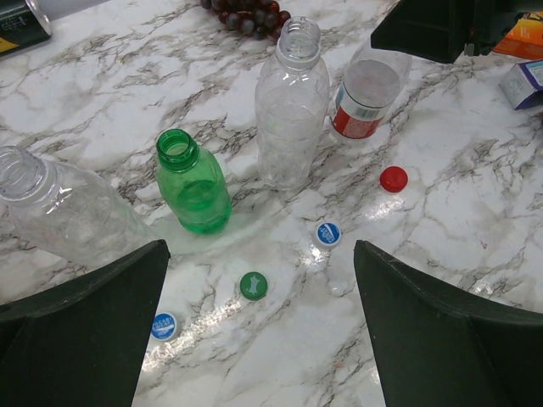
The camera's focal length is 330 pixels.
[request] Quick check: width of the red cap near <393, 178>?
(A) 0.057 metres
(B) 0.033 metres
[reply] B
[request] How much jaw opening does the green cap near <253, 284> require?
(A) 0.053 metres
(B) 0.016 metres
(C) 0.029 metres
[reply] C
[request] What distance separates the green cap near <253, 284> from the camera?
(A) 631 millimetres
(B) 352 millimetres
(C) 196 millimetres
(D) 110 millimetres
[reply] B
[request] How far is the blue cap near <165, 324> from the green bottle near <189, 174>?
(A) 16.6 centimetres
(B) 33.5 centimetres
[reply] A
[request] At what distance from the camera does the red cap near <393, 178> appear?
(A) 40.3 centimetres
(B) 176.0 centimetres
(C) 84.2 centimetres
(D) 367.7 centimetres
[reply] A
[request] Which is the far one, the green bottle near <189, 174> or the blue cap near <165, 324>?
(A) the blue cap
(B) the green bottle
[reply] A
